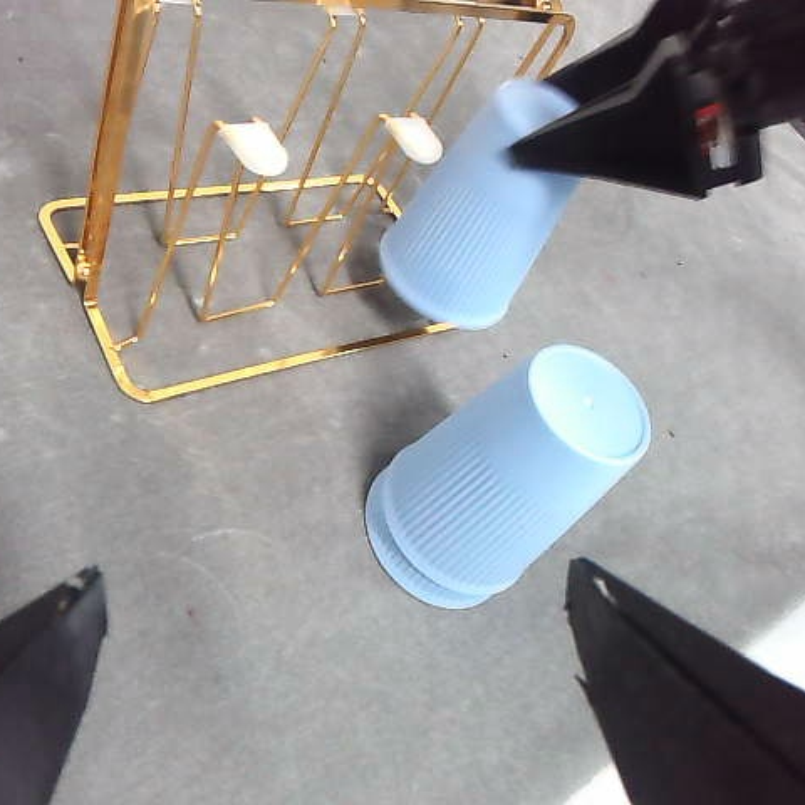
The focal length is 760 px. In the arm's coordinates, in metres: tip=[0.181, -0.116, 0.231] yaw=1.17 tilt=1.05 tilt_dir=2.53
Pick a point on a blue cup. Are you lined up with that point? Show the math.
Blue cup: pixel (477, 498)
Going straight down, the gripper lands: below the picture
Gap right in the picture ≈ 0.109 m
Gap up in the picture ≈ 0.111 m
Picture right, in the arm's axes = (cos(yaw), sin(yaw)) = (cos(1.17), sin(1.17)) = (0.390, 0.921)
Picture up, in the arm's axes = (-sin(yaw), cos(yaw)) = (-0.921, 0.390)
Move = gap right × picture right + gap up × picture up = 0.109 × (0.390, 0.921) + 0.111 × (-0.921, 0.390) = (-0.060, 0.144) m
New position = tip + move = (0.181, -0.116) + (-0.060, 0.144) = (0.121, 0.028) m
Distance to move = √((-0.060)² + 0.144²) = 0.156 m
Lined up (within 0.02 m)? 0.156 ≥ 0.02, so no
